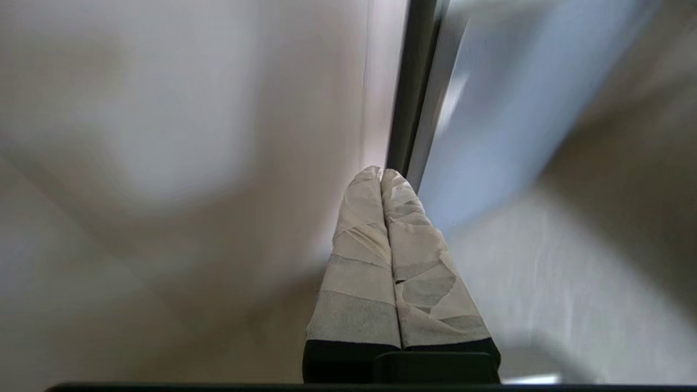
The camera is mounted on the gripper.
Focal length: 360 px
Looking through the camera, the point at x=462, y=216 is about 116 cm away.
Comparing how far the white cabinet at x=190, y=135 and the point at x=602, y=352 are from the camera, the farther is the point at x=602, y=352.
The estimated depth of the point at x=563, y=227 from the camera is 127 cm.
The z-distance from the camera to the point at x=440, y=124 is 68 cm.
